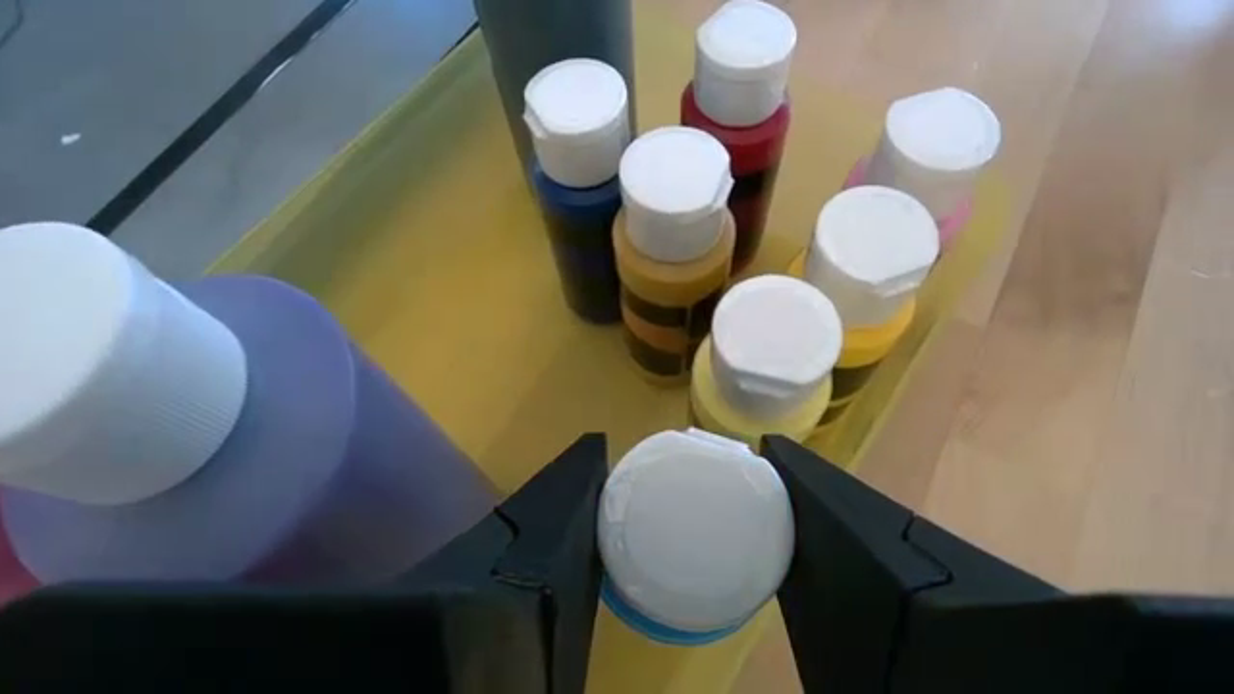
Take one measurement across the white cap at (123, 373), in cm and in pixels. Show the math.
True size ≈ 2.8 cm
Opposite edges: (123, 253), (123, 502)
Size in the image = 502 − 253 = 249 px
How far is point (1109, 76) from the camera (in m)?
0.29
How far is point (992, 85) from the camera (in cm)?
28.8
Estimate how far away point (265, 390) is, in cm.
8.5
